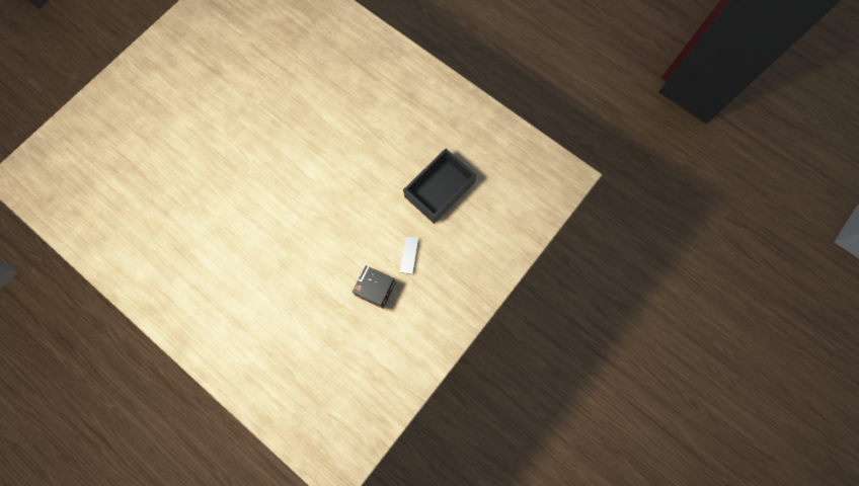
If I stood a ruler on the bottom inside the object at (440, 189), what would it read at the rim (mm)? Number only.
42

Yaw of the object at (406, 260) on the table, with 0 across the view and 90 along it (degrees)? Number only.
81

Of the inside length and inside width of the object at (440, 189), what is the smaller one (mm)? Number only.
78

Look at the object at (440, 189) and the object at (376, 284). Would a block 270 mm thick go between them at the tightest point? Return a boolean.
false

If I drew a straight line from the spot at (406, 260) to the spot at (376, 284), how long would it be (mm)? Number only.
91

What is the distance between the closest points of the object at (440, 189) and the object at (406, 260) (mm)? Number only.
48

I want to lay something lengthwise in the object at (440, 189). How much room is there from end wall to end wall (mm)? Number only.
119

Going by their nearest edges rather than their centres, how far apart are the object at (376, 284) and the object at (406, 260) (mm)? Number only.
23

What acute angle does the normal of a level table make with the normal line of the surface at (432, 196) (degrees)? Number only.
0

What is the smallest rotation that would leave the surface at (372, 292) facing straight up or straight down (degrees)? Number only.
0

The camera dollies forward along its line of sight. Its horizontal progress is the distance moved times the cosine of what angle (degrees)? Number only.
75

